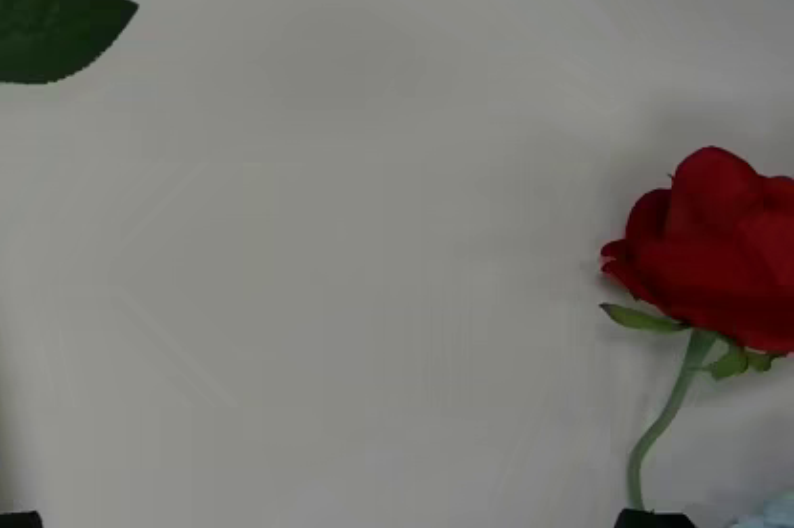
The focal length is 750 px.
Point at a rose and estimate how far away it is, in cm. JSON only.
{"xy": [718, 249], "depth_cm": 26.7}
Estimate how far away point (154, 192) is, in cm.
30.0
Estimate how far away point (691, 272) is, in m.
0.272
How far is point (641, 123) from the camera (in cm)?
33.3
